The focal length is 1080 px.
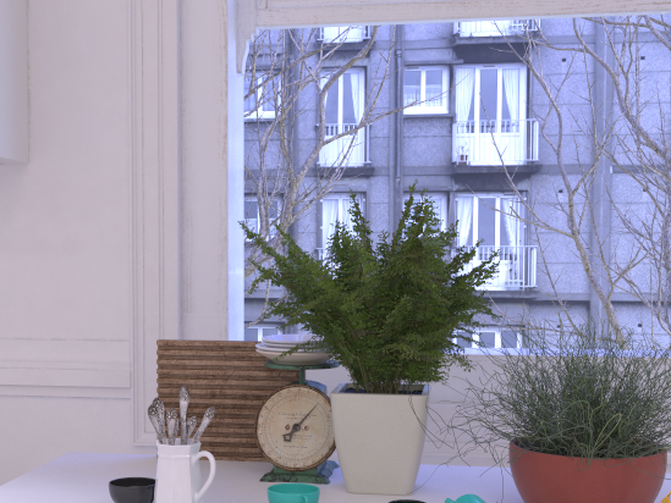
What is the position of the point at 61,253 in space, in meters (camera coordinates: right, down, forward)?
(-0.63, 0.00, 2.47)

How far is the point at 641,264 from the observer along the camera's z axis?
558 cm

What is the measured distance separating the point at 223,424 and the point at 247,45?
0.94 m

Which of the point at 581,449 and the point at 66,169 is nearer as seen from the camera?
the point at 581,449

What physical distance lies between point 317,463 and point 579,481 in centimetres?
50

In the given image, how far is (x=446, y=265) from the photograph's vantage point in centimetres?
178

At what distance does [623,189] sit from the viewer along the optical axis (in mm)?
5594

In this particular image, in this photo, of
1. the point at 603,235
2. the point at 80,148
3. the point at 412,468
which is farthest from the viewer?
the point at 603,235

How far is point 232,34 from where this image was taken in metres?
2.51

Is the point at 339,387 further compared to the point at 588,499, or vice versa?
the point at 339,387

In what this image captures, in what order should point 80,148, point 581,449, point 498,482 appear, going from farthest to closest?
1. point 80,148
2. point 498,482
3. point 581,449

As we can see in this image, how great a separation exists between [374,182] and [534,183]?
814 mm

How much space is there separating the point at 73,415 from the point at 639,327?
3.78 metres

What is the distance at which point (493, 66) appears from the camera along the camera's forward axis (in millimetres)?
5669

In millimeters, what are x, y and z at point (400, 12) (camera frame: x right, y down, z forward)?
(144, -539, 2513)

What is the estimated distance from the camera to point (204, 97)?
2466mm

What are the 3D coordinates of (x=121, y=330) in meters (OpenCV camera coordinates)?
(-0.49, 0.18, 2.45)

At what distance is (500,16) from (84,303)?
3.73ft

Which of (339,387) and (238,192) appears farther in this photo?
(238,192)

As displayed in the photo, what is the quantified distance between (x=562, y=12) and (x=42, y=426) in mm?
1505

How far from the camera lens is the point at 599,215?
561 cm

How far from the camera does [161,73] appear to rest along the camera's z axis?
2.44 metres

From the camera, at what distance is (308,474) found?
75.6 inches
